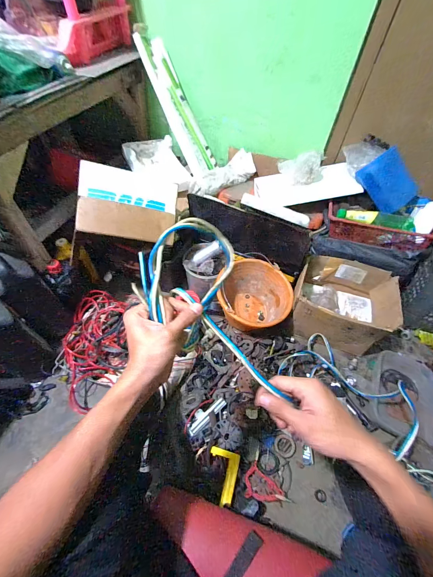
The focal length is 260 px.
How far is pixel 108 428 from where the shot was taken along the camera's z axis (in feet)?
0.951

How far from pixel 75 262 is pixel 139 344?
0.718 m

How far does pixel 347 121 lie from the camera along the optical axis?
92.8 cm

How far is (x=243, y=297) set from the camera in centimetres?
101.5

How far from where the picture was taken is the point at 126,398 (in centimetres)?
29.5

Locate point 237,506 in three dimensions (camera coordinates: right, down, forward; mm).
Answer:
(49, 530, 612)

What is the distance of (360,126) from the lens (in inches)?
36.41

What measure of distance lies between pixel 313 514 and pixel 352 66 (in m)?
1.223

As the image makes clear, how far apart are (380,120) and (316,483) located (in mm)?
1130

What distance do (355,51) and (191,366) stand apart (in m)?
1.020

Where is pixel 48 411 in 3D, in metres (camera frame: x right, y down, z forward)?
(-0.517, 0.379, 0.778)

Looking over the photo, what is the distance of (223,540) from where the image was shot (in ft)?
1.453

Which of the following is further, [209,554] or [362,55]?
[362,55]

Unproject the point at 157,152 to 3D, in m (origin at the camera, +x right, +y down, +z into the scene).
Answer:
(-0.239, -0.546, 1.065)

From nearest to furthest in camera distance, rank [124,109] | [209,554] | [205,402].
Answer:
[209,554] → [205,402] → [124,109]

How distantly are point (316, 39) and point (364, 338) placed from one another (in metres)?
0.857

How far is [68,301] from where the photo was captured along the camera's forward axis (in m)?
0.874

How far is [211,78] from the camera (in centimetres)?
91.7

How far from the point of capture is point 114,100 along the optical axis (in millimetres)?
915

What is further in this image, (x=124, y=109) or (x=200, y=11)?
(x=124, y=109)

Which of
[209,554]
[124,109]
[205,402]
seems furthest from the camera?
[124,109]

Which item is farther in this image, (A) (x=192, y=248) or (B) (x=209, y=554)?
(A) (x=192, y=248)

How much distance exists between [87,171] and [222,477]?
0.868 metres
